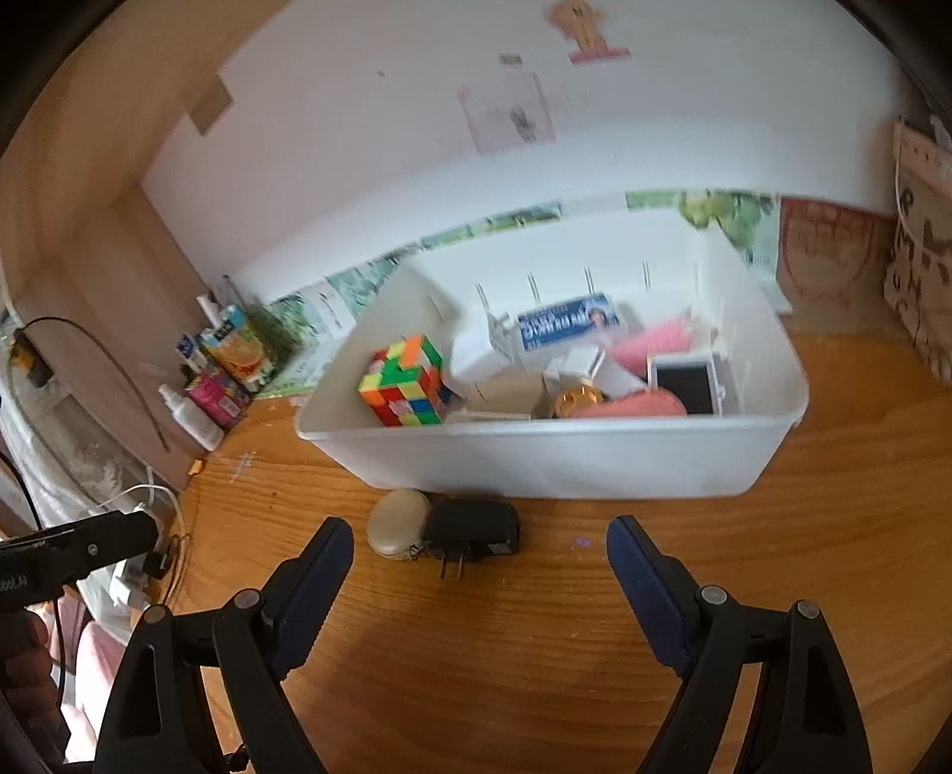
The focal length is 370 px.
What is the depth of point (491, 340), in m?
0.290
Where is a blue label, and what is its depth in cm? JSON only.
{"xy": [566, 322], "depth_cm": 28.8}
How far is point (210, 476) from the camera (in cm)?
43.4
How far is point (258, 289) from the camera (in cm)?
46.8
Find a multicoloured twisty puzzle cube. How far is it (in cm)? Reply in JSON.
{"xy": [403, 381], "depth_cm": 27.8}
